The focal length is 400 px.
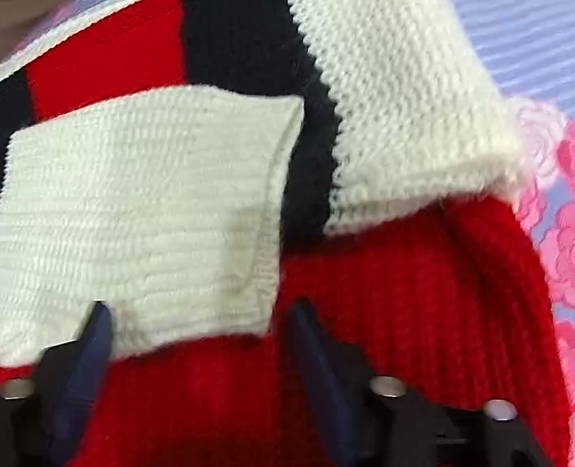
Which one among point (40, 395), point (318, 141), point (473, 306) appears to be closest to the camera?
point (40, 395)

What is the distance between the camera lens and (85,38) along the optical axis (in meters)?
0.169

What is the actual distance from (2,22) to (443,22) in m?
0.383

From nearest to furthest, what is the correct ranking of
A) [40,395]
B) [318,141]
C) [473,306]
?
[40,395], [473,306], [318,141]

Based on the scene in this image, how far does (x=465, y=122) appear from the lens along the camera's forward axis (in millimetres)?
98

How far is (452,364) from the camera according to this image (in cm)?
10.0

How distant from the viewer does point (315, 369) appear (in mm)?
89

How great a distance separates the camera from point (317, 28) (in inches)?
5.35

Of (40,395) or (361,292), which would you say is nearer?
(40,395)

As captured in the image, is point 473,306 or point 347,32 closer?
point 473,306

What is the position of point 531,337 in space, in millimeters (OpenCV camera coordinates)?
(69, 29, 94)

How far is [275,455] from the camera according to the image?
10.2 centimetres

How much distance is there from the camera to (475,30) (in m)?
0.134

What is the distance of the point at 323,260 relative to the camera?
0.121 meters

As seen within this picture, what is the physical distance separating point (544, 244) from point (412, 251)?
0.044 m

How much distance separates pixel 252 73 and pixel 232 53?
0.014 m

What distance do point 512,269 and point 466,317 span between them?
0.018m

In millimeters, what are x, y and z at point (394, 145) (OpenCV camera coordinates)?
(31, -24, 110)

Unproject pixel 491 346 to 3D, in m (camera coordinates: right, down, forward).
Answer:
(0.058, 0.031, 0.098)

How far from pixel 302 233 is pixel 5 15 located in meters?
0.364

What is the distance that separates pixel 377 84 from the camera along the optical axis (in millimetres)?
120

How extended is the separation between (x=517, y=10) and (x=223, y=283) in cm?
16.3
